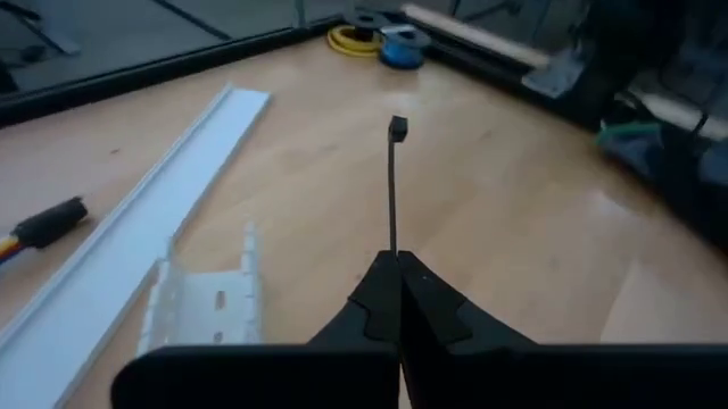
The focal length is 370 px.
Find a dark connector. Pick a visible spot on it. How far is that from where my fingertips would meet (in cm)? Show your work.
Where the fingertips would meet: at (400, 272), depth: about 11.0 cm
Dark connector: at (51, 222), depth: about 23.8 cm
Ahead = object depth - fingertip depth = 23.8 - 11.0 = 12.8 cm
Right of the fingertips: about -21.5 cm
Down from the fingertips: about -1.0 cm
Straight-line distance = sqrt(ahead^2 + right^2 + down^2) = sqrt(12.8^2 + (-21.5)^2 + (-1.0)^2) = 25.0 cm
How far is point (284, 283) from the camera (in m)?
0.244
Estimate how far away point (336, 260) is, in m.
0.263
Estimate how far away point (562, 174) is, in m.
0.367
